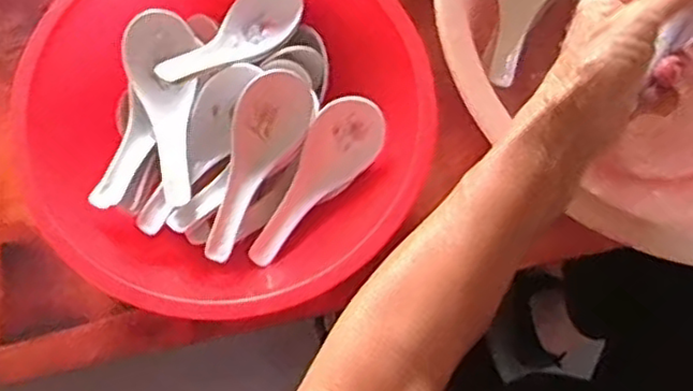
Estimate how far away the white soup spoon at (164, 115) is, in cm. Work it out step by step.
Edge pixels: (179, 16), (165, 201)
Actual span parallel to the image plane ≈ 11.8 cm
Span in pixels = √((179 - 165)² + (201 - 16)²) = 186 px
Focal length ≈ 710 px
Distance = focal length × actual span / span in pixels = 710 × 11.8 / 186 = 45.0 cm
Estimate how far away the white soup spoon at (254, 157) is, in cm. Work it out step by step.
Edge pixels: (296, 73), (204, 255)
Actual span parallel to the image plane ≈ 12.7 cm
Span in pixels = √((296 - 204)² + (255 - 73)²) = 204 px
Distance = focal length × actual span / span in pixels = 710 × 12.7 / 204 = 44.2 cm
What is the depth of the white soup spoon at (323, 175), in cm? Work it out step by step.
Edge pixels: (385, 118), (248, 256)
Actual span parallel to the image plane ≈ 12.6 cm
Span in pixels = √((385 - 248)² + (256 - 118)²) = 194 px
Distance = focal length × actual span / span in pixels = 710 × 12.6 / 194 = 46.1 cm
